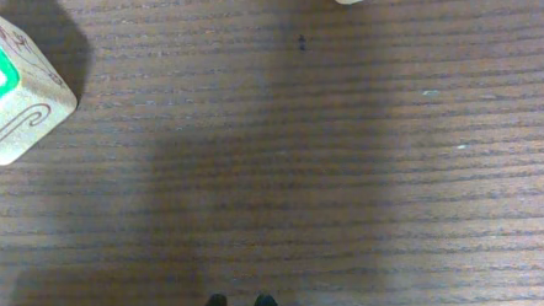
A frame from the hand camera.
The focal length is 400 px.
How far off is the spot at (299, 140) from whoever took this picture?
11.4cm

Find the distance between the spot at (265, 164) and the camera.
11.4cm

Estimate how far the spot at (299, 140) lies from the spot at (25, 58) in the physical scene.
7.3cm

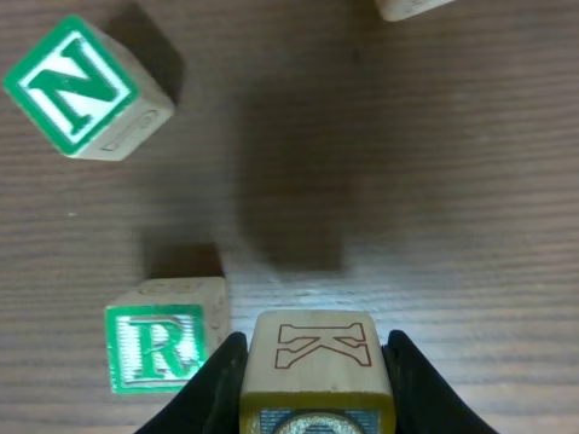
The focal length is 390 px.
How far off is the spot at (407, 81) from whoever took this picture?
13.5cm

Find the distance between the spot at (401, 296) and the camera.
14.3cm

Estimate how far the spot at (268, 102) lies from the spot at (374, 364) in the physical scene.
9.5cm

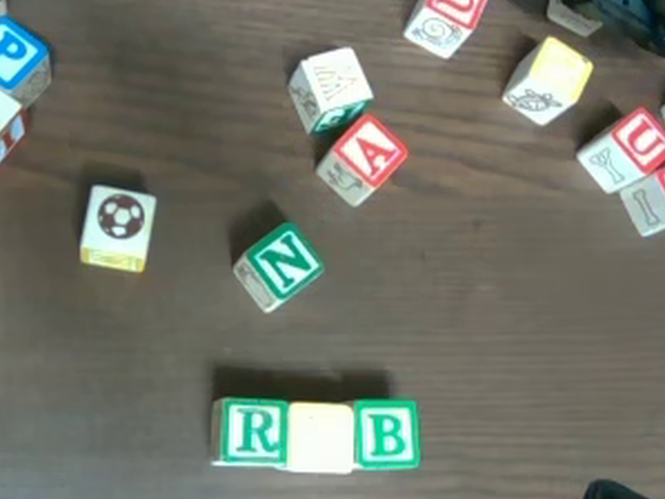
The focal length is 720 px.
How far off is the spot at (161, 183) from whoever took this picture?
36.0cm

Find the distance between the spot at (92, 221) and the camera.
31.3cm

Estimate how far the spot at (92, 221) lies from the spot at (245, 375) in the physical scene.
10.4cm

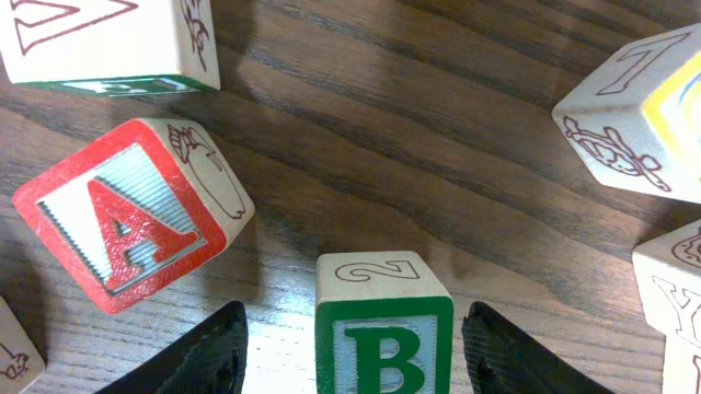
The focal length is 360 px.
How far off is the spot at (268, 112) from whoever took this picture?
9.4cm

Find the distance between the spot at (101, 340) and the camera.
10.2cm

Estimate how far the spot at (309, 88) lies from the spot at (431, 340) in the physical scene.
6.9cm

